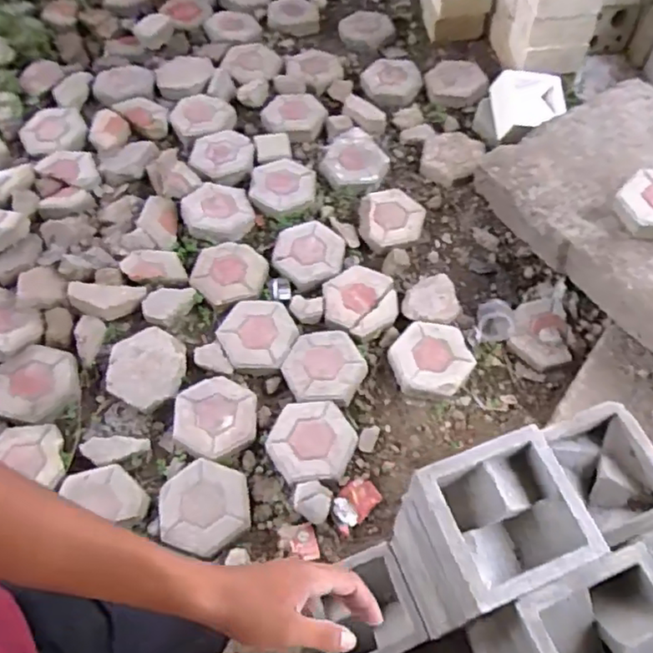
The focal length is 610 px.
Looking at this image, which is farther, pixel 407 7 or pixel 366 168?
pixel 407 7

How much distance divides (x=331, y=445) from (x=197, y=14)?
1617mm

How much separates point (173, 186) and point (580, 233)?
3.779ft

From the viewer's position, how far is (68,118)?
1.869m

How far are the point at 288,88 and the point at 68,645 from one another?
5.940 ft

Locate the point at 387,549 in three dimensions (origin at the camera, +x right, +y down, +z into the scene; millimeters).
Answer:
(129, 475, 1305)

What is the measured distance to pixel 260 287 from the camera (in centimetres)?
169.5

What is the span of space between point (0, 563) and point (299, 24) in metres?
2.174

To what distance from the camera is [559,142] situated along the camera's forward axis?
170.6 centimetres

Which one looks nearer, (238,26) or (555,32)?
(555,32)

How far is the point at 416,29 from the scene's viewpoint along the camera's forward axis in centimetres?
232.0

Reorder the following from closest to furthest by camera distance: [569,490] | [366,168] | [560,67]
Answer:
[569,490] < [366,168] < [560,67]

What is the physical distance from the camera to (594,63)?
87.78 inches

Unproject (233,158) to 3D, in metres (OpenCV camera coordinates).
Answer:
(-0.295, -0.535, 1.917)

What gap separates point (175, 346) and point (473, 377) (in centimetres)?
79.0

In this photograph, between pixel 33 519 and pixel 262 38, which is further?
pixel 262 38

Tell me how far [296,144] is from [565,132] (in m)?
0.840

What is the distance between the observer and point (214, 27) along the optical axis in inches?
87.00

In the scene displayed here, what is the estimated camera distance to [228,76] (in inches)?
78.69

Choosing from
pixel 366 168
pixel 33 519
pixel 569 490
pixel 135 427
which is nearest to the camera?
pixel 33 519

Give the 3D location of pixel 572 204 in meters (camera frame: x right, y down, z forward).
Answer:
(0.655, -0.326, 1.594)

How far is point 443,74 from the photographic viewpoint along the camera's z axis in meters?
2.091

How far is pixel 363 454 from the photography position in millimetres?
1499
